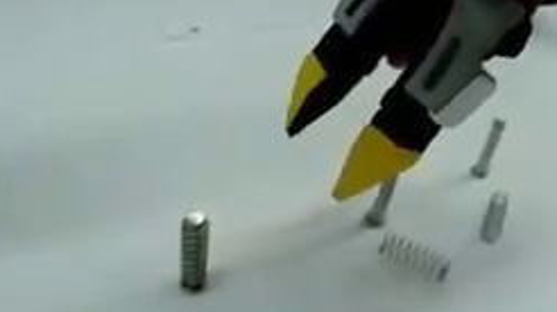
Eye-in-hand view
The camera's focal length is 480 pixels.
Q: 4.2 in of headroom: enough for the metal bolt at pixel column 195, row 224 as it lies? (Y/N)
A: Y
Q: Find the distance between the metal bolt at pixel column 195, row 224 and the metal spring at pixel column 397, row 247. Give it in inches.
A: around 6.0 in
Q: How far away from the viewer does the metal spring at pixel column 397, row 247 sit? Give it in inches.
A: around 12.9 in
